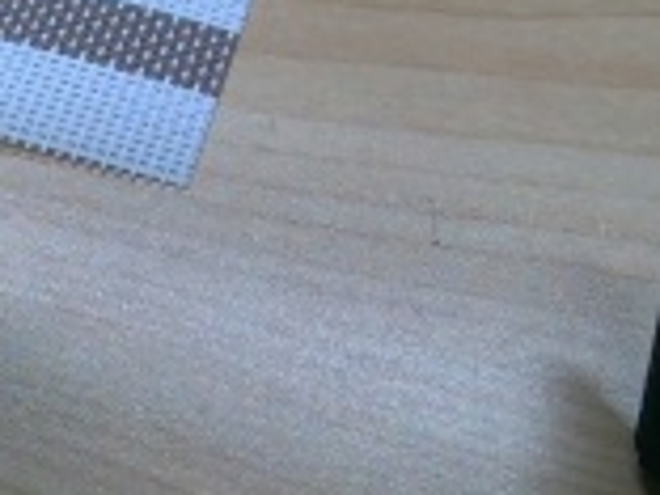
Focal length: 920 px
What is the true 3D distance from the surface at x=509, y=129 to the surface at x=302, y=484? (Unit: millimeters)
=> roughly 55 millimeters
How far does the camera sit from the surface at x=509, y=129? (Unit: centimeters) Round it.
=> roughly 13 centimeters
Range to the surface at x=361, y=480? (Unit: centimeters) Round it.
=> roughly 10 centimeters
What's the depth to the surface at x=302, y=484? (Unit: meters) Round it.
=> roughly 0.10 meters
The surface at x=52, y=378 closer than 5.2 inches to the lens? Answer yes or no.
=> yes
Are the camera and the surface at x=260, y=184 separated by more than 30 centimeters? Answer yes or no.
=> no
